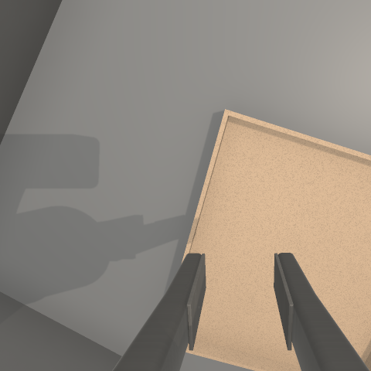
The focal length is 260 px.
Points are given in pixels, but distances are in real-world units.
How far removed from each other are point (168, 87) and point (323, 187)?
143mm

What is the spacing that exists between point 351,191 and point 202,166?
0.121 meters

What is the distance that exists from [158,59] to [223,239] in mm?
149

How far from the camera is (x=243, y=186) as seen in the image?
205 millimetres

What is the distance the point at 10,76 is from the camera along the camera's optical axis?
0.210m

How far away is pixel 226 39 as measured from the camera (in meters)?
0.185

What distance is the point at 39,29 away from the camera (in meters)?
0.205

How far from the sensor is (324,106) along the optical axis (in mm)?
180

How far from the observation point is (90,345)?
277 mm

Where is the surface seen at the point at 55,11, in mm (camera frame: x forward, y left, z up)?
(206, 88, 123)

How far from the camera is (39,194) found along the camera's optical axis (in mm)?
250

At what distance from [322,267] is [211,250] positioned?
98 mm

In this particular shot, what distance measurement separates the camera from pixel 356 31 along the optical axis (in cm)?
16.3

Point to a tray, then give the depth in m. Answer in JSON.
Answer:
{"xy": [331, 232], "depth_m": 0.199}

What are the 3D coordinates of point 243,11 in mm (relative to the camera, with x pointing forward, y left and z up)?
(178, -41, 121)
